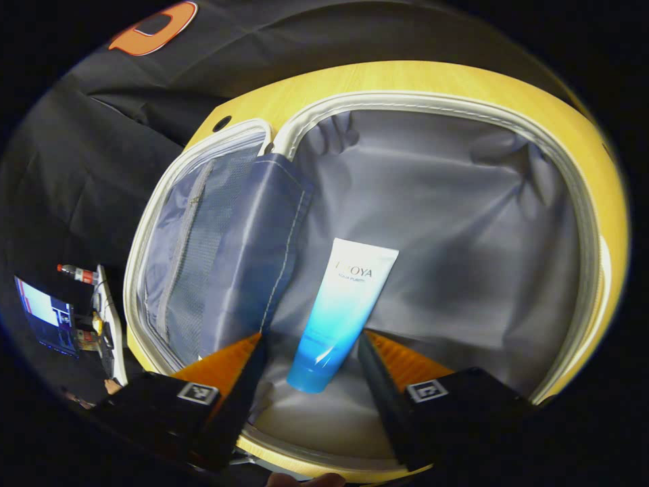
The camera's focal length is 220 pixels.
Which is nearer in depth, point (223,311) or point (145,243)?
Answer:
point (223,311)
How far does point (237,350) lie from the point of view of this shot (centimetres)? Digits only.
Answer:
10.6
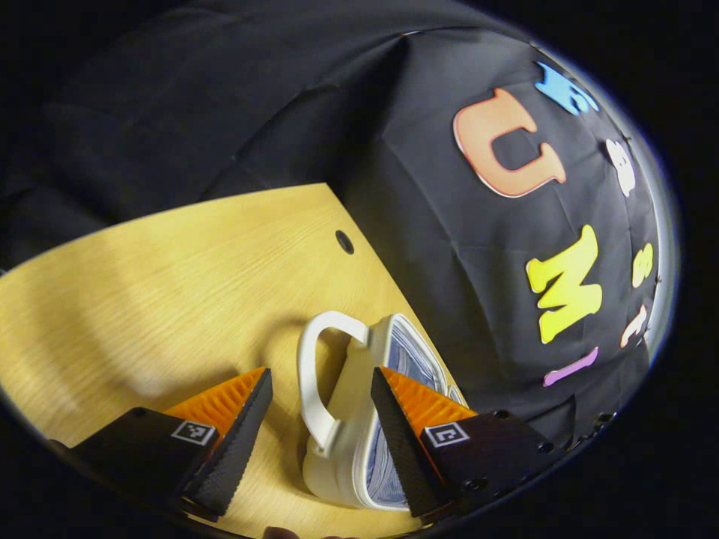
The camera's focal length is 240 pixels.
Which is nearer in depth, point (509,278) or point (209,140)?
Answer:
point (209,140)
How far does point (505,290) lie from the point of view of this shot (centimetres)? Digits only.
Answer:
54.6
